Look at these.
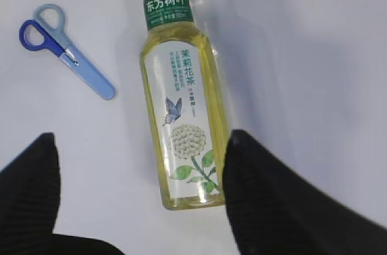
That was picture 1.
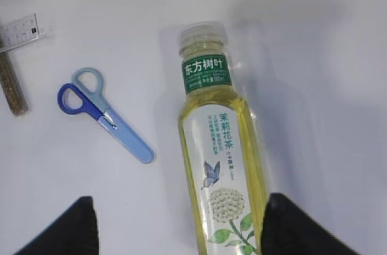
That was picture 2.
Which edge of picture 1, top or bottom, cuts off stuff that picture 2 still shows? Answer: top
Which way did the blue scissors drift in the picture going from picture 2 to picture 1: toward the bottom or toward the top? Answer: toward the top
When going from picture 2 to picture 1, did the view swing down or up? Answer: down
